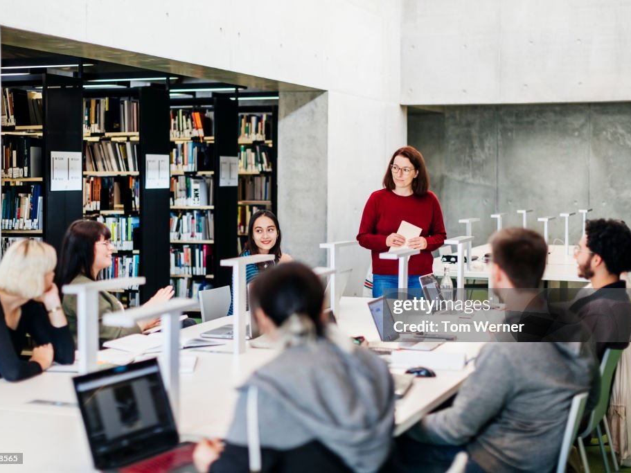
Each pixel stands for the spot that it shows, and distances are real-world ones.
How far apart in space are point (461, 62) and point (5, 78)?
4.89m

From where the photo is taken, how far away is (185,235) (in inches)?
327

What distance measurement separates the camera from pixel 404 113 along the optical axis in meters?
9.32

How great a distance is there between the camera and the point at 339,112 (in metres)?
7.55

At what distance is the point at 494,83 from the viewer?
882 cm

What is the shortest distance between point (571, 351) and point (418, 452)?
64 centimetres

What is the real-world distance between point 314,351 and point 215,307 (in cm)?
253

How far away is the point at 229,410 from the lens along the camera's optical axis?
2.67 metres

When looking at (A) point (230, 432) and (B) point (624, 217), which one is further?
(B) point (624, 217)

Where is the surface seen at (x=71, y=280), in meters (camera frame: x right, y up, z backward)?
(-1.15, -0.21, -3.78)

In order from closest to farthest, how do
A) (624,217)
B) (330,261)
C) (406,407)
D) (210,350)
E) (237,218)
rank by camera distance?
(406,407)
(210,350)
(330,261)
(237,218)
(624,217)

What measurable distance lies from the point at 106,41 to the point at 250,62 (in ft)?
5.82

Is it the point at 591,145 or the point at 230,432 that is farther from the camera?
the point at 591,145

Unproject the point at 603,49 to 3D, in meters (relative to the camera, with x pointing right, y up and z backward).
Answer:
(3.04, 1.97, -8.48)

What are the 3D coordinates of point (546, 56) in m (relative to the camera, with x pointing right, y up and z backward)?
(2.48, 1.93, -8.65)

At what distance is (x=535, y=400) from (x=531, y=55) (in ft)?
22.3

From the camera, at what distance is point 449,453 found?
2765mm

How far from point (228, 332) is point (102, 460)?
1.83 metres

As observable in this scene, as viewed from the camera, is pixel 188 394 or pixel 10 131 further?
pixel 10 131

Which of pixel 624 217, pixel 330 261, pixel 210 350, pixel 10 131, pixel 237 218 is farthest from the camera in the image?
pixel 624 217

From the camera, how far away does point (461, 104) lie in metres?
9.00

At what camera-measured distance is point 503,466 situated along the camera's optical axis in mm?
2626

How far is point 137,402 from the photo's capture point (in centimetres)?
232
